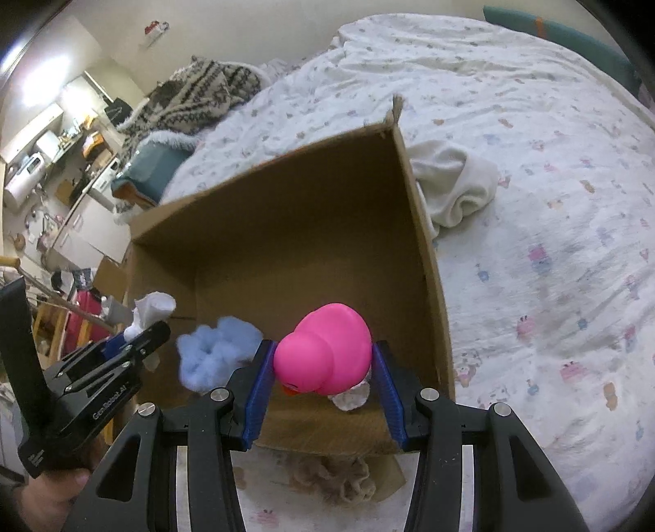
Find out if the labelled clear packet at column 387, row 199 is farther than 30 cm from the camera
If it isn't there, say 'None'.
None
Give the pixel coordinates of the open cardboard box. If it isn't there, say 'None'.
column 287, row 213
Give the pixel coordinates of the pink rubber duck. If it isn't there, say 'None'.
column 326, row 352
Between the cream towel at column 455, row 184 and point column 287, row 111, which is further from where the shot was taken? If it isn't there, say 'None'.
point column 287, row 111
